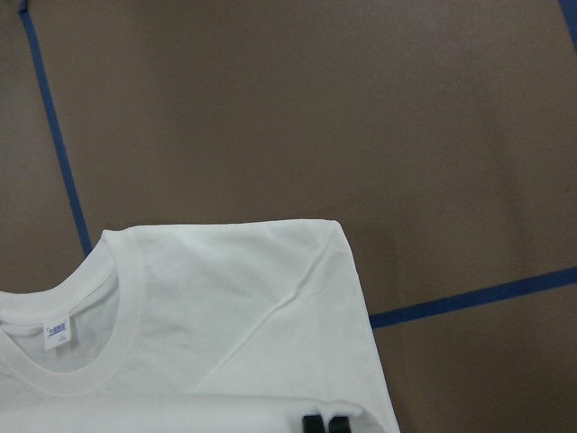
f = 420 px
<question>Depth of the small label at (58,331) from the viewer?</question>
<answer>15 in</answer>
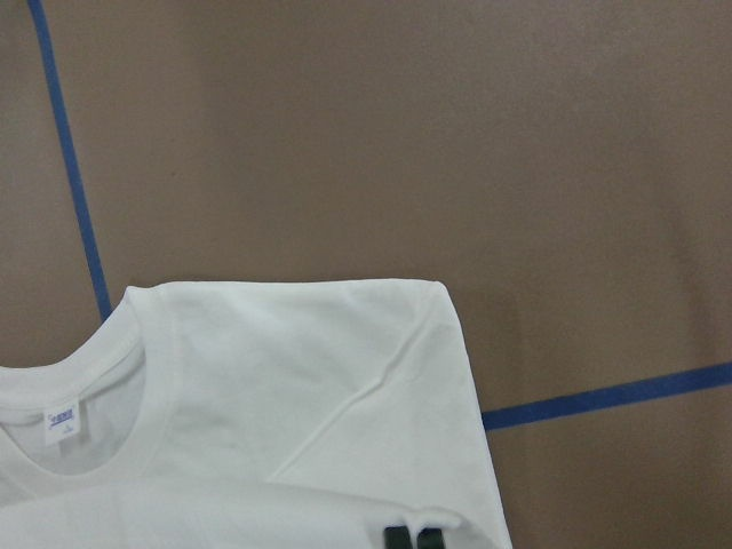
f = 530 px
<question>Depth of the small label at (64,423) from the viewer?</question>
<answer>14 in</answer>
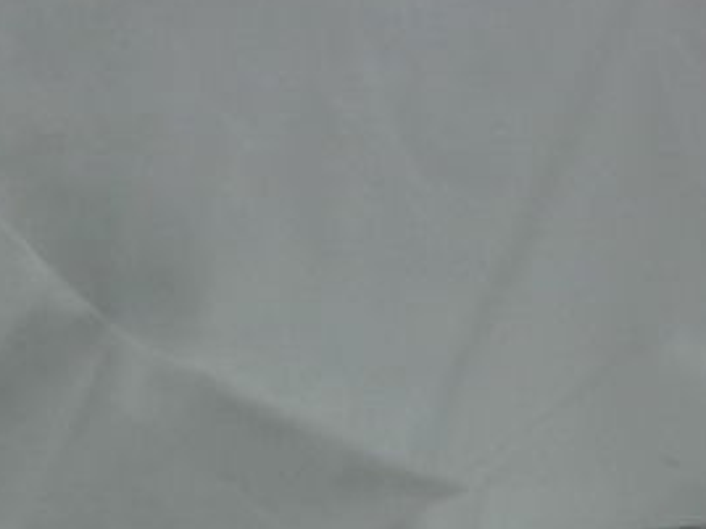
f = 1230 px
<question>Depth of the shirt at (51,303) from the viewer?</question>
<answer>9 in</answer>
